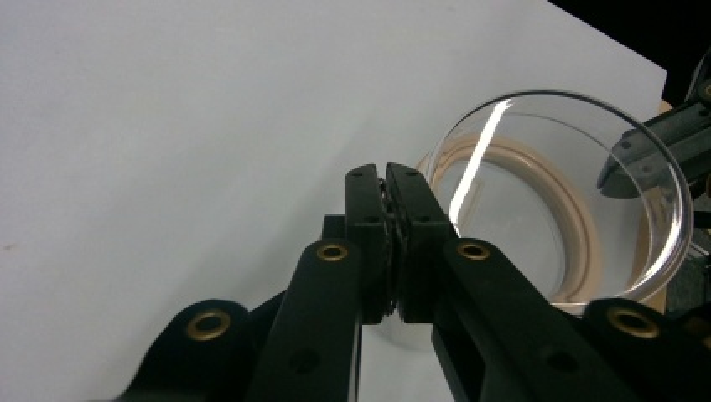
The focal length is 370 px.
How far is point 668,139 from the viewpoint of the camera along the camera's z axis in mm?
143

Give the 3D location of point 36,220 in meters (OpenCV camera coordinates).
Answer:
(-0.159, 0.009, 0.179)

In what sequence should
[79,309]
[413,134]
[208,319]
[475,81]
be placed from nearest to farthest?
[208,319]
[79,309]
[413,134]
[475,81]

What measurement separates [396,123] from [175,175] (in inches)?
6.00

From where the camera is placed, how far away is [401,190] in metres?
0.10

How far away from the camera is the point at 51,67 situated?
0.714 feet

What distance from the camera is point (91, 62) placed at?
0.23 metres

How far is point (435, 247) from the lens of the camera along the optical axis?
0.08m

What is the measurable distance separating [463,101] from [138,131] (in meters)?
0.23

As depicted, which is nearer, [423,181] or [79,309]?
[423,181]

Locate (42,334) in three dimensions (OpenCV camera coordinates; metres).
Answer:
(-0.139, 0.059, 0.160)

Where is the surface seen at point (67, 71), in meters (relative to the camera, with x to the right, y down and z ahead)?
(-0.175, -0.079, 0.220)

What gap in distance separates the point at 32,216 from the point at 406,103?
0.783 ft

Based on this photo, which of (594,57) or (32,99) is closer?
(32,99)

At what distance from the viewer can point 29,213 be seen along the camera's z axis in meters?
0.18

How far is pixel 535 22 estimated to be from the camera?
378 millimetres

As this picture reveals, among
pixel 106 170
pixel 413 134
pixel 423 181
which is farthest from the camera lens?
pixel 413 134

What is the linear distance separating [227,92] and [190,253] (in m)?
0.11

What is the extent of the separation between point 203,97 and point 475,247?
215mm

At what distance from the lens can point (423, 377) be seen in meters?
0.19

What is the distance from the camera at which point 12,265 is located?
0.553ft

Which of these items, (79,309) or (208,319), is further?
(79,309)
